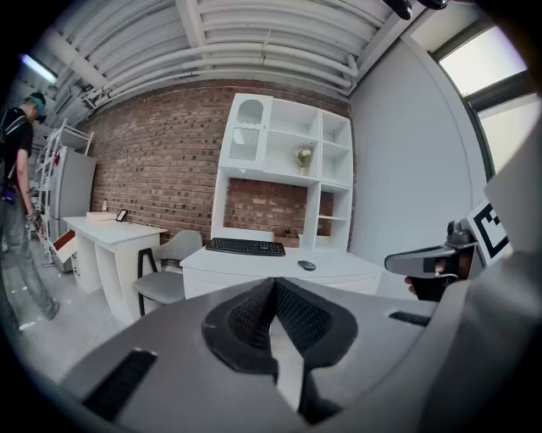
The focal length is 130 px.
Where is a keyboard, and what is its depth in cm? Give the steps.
Pixel: (218, 243)
Edge pixels: (208, 244), (284, 250)
Span in the image = √((284 - 208)² + (250 - 244)²) = 76 px
Actual span ≈ 43.3 cm
Depth = focal length · actual span / span in the image = 130 · 43.3 / 76 = 74.1 cm
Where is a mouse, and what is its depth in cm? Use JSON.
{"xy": [309, 266], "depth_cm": 52.3}
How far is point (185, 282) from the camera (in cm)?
44.0
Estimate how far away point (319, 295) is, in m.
0.074
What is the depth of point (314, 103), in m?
1.196
